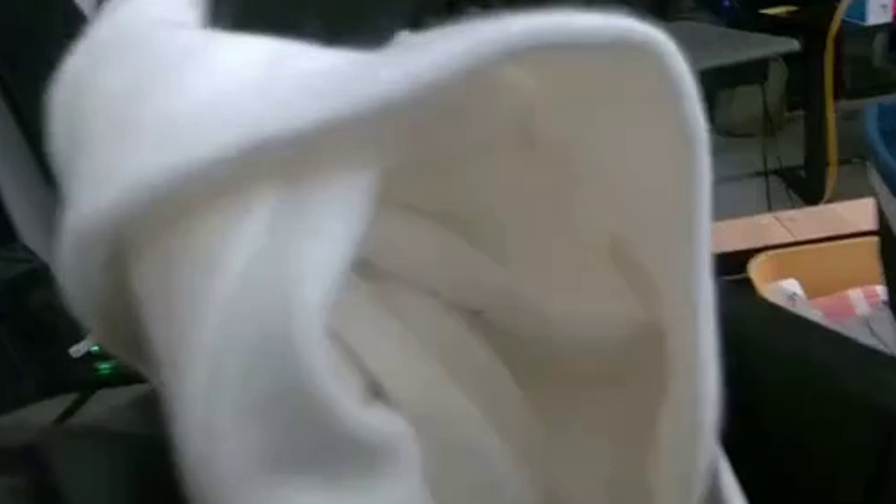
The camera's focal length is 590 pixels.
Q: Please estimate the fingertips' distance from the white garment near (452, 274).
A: 0.035 metres away.
